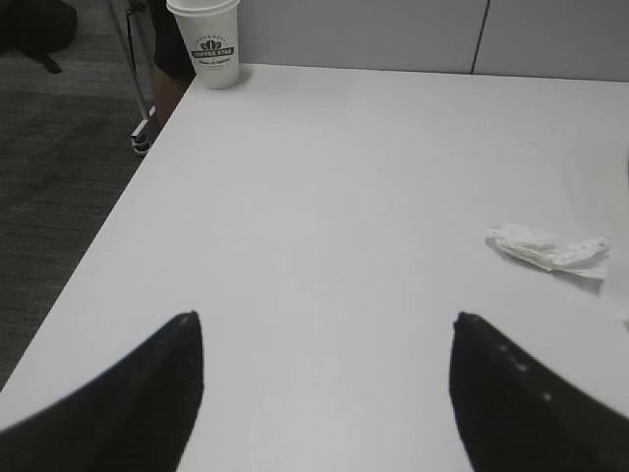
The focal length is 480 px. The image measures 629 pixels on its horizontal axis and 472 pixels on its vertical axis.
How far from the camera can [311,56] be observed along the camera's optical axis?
2.233 ft

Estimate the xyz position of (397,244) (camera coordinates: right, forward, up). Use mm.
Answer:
(77, 464, -21)

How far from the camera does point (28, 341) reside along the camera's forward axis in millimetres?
1139

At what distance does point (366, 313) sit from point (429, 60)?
1.326 feet

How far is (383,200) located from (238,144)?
0.626 feet

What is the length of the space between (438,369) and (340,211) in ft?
0.611

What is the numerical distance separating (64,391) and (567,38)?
66.8 cm

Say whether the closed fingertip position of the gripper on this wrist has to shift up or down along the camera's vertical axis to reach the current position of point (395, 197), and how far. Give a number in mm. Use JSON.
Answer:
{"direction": "up", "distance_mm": 59}

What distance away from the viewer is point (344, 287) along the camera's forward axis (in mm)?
430

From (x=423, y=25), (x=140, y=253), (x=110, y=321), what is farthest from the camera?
(x=423, y=25)

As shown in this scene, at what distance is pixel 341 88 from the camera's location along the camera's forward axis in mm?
655

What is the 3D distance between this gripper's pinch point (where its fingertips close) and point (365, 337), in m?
0.285

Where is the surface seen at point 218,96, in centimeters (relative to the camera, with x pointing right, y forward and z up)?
(-13.2, 64.5, 16.7)

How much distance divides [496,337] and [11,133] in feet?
6.413

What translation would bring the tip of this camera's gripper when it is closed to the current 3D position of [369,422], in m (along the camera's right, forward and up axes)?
(0.035, 0.229, -0.111)

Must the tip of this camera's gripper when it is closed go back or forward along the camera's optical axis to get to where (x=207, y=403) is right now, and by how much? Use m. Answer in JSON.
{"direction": "forward", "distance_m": 0.240}

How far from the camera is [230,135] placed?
0.587m

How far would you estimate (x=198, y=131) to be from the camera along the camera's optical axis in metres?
0.592

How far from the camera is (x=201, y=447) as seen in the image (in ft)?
1.110

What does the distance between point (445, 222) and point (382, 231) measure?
0.065 m

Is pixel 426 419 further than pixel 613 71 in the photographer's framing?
No

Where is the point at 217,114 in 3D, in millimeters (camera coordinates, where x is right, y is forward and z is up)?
(-127, 616, 137)

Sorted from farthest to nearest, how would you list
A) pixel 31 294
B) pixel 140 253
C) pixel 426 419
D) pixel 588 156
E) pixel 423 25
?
pixel 31 294 > pixel 423 25 > pixel 588 156 > pixel 140 253 > pixel 426 419

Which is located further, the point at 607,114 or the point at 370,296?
the point at 607,114

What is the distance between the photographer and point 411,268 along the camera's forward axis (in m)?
0.444

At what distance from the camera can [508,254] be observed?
1.490 ft

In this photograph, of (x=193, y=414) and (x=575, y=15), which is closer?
(x=193, y=414)
